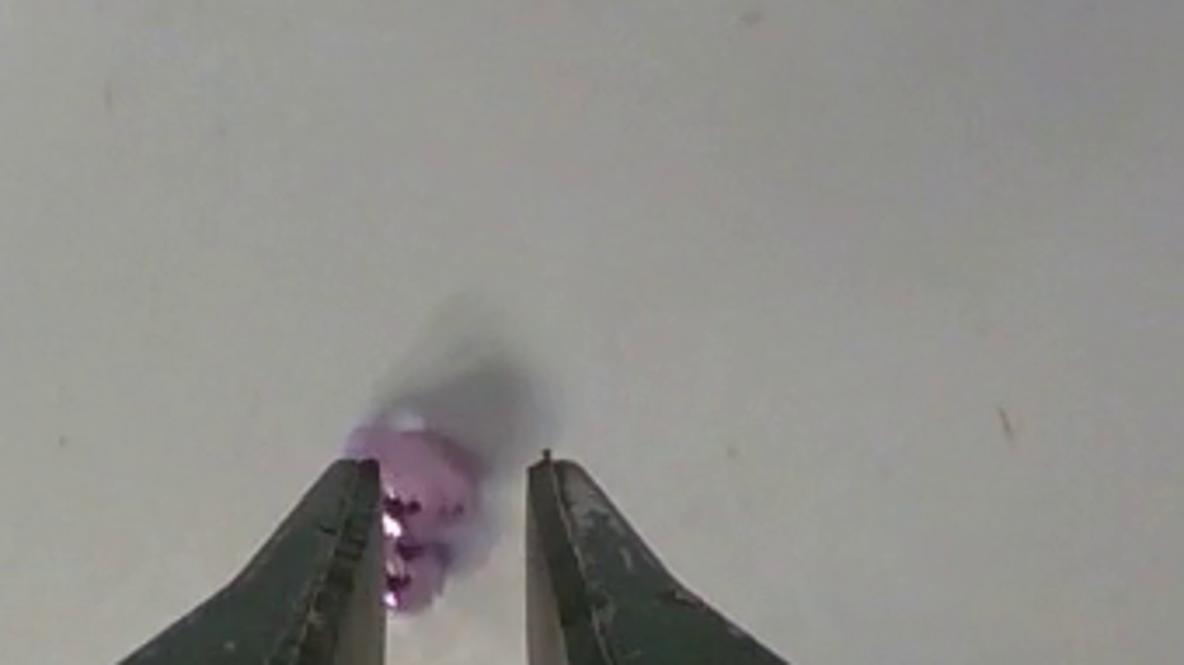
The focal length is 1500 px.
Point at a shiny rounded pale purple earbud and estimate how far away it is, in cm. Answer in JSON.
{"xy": [423, 464], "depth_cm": 22.4}
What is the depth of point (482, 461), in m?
0.225
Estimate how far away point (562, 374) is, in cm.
21.4
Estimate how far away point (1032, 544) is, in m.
0.184
